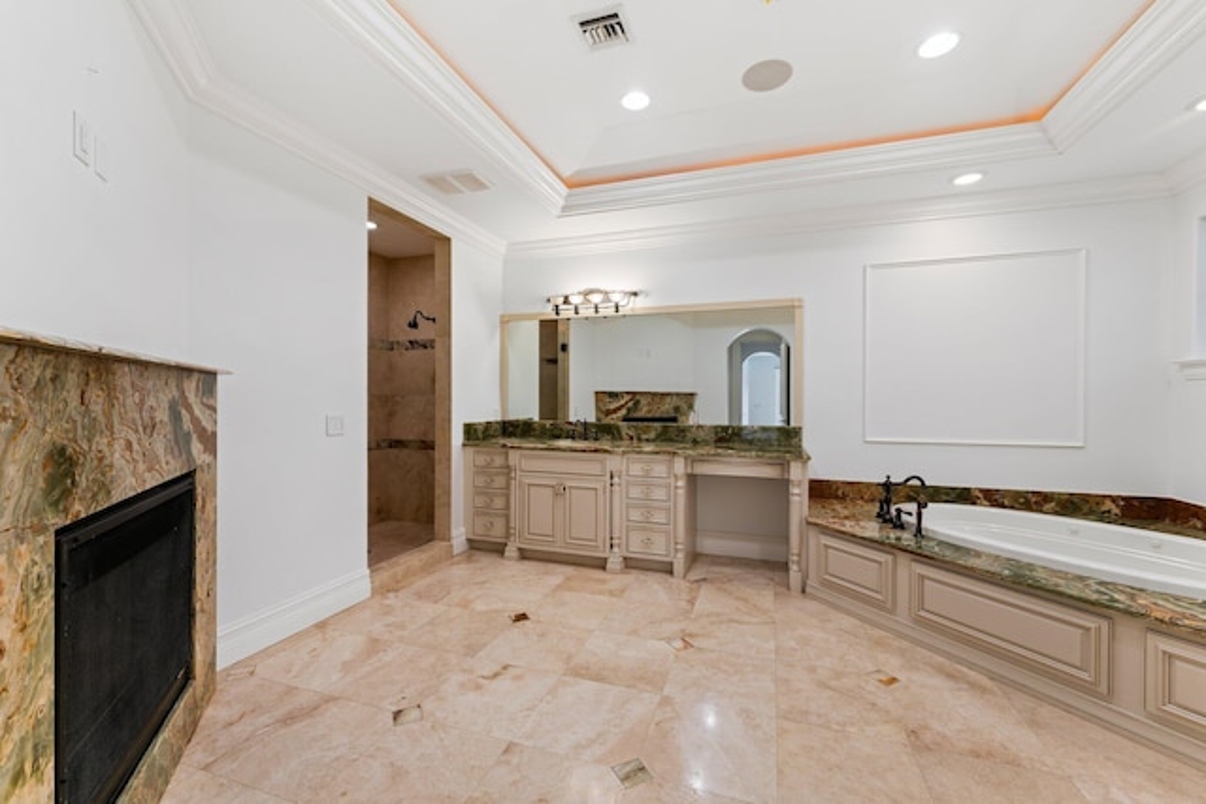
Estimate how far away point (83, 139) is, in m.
1.420
